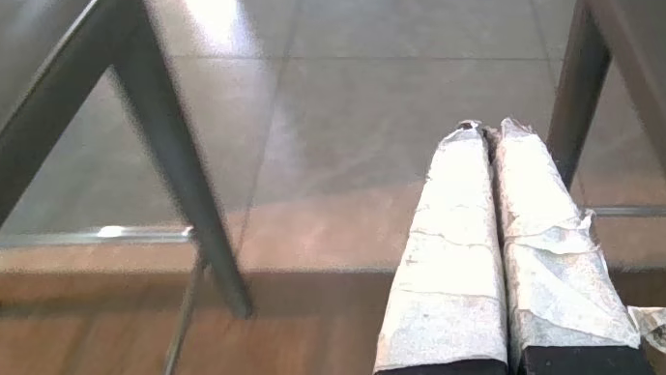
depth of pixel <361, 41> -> ~1.53m
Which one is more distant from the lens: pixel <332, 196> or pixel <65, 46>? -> pixel <332, 196>
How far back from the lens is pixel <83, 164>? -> ~1.28m
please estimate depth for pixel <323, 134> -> ~1.30m
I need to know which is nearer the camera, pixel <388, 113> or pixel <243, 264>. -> pixel <243, 264>
